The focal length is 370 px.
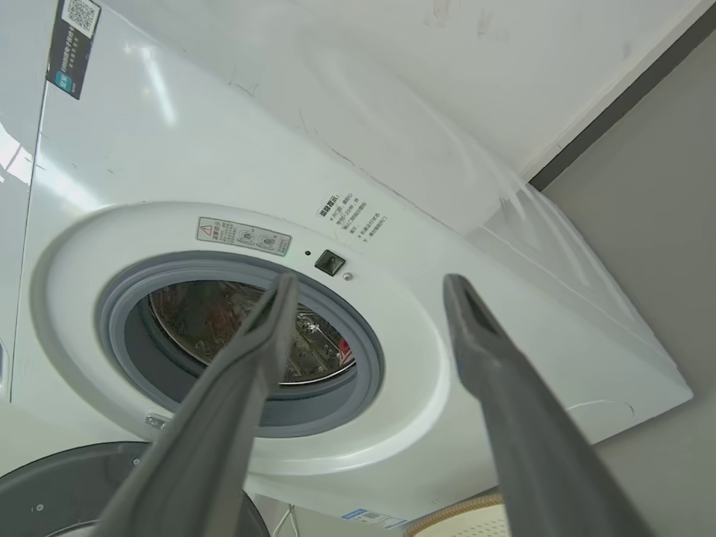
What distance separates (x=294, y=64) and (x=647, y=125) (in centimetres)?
74.5

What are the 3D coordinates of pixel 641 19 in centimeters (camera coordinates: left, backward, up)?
(-54.8, -66.6, 48.2)

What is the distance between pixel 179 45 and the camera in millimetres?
232

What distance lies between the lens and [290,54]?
0.37 meters

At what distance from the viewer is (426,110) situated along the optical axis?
2.131 ft

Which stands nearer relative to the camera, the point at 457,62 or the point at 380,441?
the point at 380,441

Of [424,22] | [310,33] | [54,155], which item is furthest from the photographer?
[424,22]

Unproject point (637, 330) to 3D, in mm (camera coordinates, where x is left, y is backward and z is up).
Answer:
(-362, -460, -81)

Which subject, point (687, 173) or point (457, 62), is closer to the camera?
point (687, 173)

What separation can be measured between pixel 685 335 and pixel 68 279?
0.77 m

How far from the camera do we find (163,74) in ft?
0.78

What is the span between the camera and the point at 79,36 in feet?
0.74

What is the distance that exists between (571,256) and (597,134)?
0.46 metres

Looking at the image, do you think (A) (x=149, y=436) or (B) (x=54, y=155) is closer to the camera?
(B) (x=54, y=155)

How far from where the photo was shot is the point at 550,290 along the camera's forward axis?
1.137 feet

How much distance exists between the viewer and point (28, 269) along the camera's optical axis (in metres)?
0.36

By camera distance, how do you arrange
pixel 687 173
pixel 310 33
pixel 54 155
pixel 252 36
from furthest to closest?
pixel 687 173 > pixel 310 33 > pixel 252 36 > pixel 54 155

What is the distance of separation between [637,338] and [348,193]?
0.41 meters

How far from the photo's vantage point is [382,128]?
1.248 feet

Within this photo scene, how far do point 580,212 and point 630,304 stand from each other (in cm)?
27.3

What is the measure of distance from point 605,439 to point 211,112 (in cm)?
62.8

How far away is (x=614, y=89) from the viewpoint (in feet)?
2.43

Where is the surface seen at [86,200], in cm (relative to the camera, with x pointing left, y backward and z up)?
(22.5, -30.1, 5.7)
